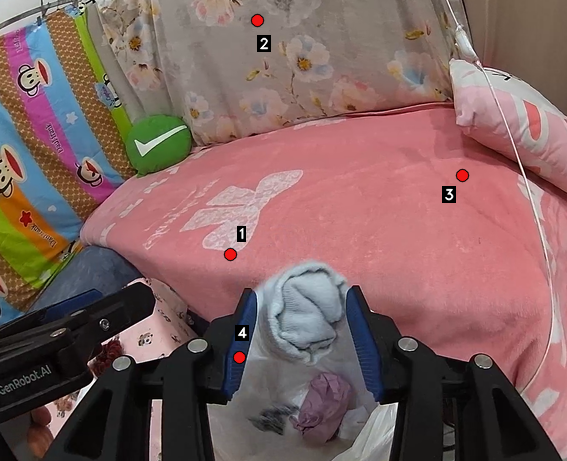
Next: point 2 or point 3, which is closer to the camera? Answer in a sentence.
The nearer one is point 3.
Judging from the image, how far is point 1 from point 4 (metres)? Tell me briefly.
Straight line: 0.351 metres.
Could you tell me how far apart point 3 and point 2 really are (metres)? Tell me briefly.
Close to 0.781 metres.
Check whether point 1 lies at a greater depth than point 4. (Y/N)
Y
